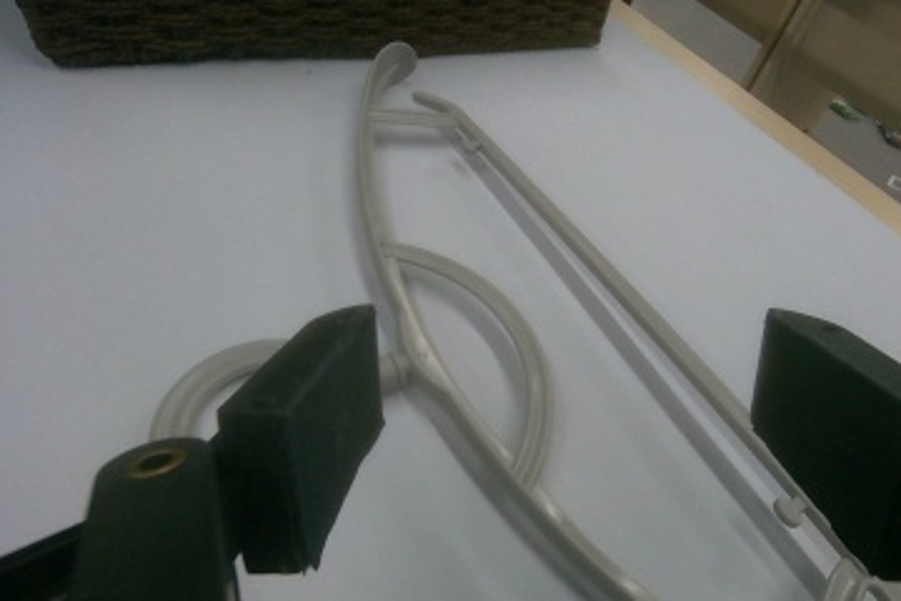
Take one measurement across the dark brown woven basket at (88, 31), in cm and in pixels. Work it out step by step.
Real size ≈ 36.9 cm
Edge pixels: (33, 33), (599, 33)
Size in the image = 599 − 33 = 566 px
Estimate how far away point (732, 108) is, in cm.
44.8
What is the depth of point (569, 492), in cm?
19.4
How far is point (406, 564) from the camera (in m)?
0.17
